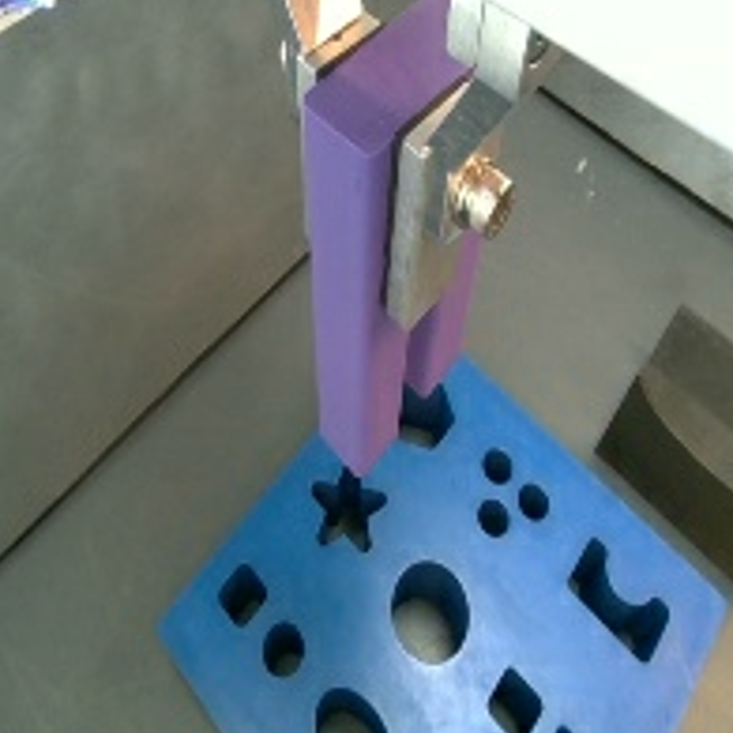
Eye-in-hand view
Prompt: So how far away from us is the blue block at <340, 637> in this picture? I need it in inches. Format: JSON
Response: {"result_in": 12.7}

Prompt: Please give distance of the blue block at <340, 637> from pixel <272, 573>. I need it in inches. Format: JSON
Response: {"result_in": 1.9}

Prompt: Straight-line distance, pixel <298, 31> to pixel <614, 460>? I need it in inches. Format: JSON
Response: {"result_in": 14.5}

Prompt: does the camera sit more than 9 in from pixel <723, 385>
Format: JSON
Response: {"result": true}

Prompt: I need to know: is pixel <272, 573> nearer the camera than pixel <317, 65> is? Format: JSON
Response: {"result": false}

